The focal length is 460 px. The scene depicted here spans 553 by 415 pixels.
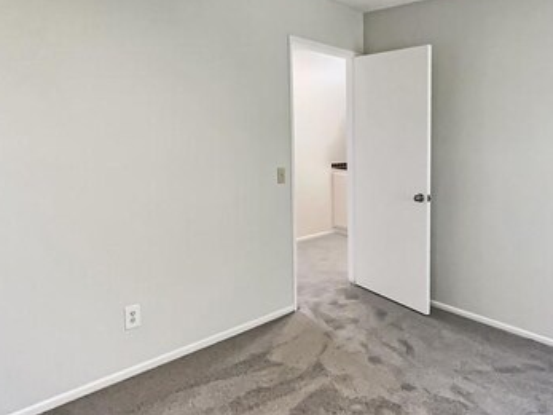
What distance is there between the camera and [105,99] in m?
2.35

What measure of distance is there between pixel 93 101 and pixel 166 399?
1.53 meters

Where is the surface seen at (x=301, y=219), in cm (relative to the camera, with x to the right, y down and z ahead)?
(36, 15, 602)

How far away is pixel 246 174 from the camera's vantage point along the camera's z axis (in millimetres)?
3009

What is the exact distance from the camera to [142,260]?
102 inches

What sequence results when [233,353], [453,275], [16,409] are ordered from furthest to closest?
1. [453,275]
2. [233,353]
3. [16,409]

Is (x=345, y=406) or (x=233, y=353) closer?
(x=345, y=406)

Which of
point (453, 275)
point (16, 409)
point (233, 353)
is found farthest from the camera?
point (453, 275)

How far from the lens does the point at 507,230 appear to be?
3009mm

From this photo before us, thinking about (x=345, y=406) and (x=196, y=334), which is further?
(x=196, y=334)

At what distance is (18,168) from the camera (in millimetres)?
2117

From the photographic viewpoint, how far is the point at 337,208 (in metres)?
6.35

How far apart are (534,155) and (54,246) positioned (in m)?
2.81

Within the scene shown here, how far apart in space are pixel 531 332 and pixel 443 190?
1125 millimetres

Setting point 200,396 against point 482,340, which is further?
point 482,340

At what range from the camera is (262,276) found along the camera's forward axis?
10.5 ft

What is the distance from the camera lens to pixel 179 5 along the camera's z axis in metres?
2.57

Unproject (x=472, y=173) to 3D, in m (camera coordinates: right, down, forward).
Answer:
(1.41, -0.25, 3.15)

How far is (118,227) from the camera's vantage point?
2463mm

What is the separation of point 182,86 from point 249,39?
607 millimetres

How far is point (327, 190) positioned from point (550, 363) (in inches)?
157

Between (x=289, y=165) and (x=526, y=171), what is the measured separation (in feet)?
5.22

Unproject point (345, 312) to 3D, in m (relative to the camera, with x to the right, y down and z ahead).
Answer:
(0.53, 0.78, 3.43)
